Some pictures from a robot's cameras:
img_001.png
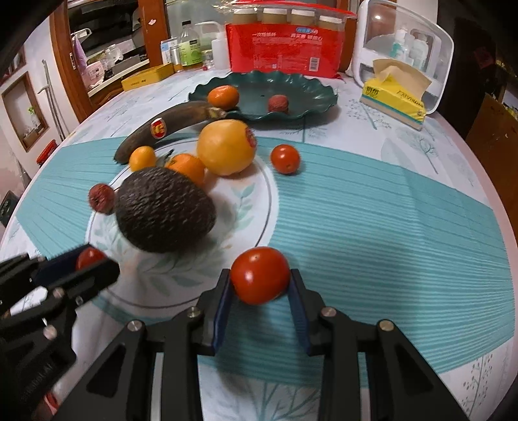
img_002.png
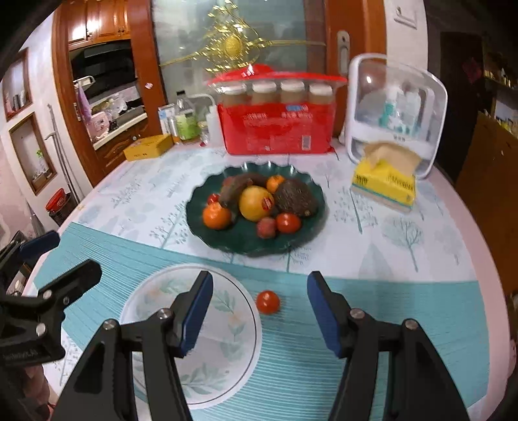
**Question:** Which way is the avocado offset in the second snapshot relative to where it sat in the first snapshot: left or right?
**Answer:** Right

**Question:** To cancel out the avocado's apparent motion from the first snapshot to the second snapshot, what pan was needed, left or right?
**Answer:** Right

